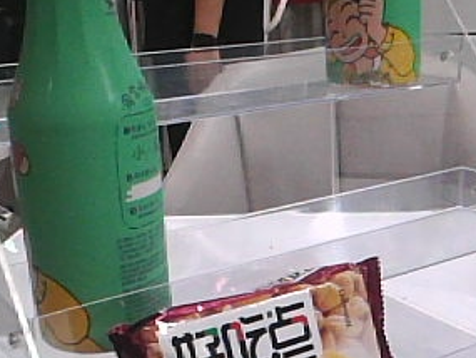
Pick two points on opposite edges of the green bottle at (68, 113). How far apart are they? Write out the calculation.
True size ≈ 6.4 cm
Edge pixels: (8, 121), (154, 104)
Size in the image = √((154 − 8)² + (121 − 104)²) = 147 px
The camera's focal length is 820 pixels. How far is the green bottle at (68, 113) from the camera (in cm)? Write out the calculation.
Distance from the camera = focal length × true size / size in the image = 820 × 6.4 / 147 = 35.7 cm
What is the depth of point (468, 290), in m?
0.712
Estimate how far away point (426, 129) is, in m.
1.081
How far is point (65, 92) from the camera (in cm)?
35.2
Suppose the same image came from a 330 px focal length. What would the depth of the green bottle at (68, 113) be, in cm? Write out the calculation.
Distance from the camera = focal length × true size / size in the image = 330 × 6.4 / 147 = 14.4 cm
